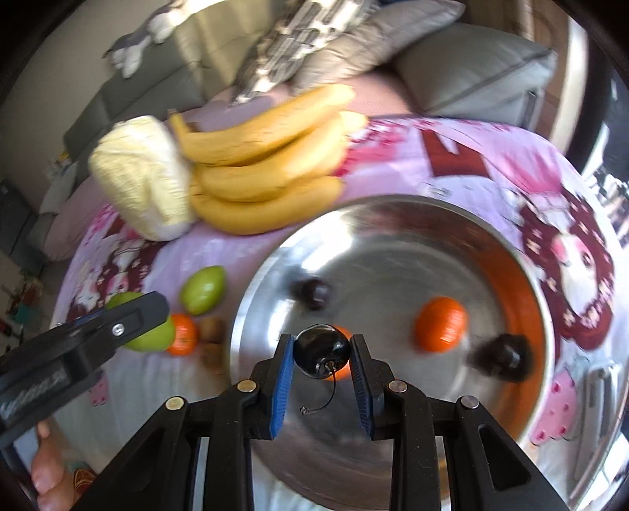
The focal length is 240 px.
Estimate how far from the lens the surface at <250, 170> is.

20.2 cm or so.

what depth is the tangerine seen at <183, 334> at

Around 18.3 cm.

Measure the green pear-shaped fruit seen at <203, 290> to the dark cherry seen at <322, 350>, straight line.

Somewhere around 13.4 cm.

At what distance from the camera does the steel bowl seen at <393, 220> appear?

18.7 cm from the camera.

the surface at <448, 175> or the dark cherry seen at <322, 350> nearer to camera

The dark cherry seen at <322, 350> is nearer.

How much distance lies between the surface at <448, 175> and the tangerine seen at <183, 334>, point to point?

30.9 cm or so.

